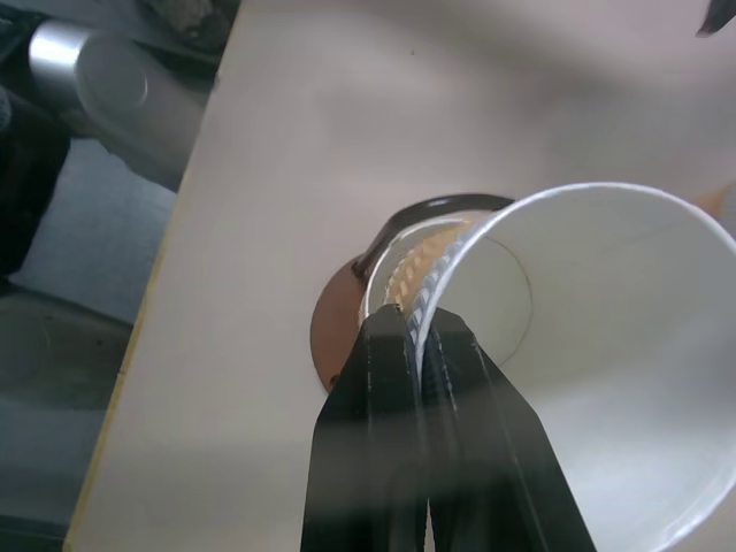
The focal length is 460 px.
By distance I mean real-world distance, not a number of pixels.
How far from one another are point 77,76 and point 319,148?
21.3 centimetres

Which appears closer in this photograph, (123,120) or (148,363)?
(148,363)

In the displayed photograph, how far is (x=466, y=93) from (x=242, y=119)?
0.151m

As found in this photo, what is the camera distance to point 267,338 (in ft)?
0.877

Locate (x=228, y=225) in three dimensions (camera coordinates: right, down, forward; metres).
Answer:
(-0.080, -0.030, 0.272)

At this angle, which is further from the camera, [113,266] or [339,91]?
[113,266]

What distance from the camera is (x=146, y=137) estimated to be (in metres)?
0.404

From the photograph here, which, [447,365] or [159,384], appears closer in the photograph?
[447,365]

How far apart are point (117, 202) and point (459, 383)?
99.0 cm

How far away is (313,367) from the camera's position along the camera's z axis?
269mm

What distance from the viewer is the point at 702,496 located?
8.3 centimetres

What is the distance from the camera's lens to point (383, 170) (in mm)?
292

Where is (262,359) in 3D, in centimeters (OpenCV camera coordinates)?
(-5.8, 4.9, 26.5)

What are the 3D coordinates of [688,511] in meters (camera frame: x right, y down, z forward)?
(0.061, 0.044, 0.084)

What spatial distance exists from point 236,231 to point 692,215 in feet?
0.779

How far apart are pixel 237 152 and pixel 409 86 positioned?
122mm

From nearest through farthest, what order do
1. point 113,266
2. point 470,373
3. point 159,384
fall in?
point 470,373
point 159,384
point 113,266

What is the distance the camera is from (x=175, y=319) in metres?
0.261

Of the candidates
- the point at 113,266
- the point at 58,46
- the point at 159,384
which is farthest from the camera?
the point at 113,266

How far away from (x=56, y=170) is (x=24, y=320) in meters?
0.125

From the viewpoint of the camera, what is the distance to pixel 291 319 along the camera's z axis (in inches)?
10.66

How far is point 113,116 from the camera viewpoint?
373 millimetres

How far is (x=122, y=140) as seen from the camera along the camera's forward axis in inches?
15.45
